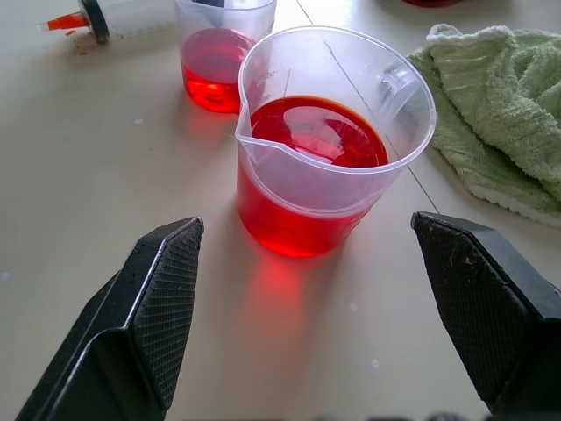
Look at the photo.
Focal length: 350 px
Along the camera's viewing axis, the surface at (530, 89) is 31.5 centimeters out.
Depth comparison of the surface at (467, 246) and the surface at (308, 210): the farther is the surface at (308, 210).
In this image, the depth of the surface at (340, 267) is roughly 24.0 centimeters.
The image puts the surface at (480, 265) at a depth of 7.0 centimeters.
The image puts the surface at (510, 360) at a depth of 6.3 centimeters.
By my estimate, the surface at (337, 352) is 21.5 centimeters from the camera.
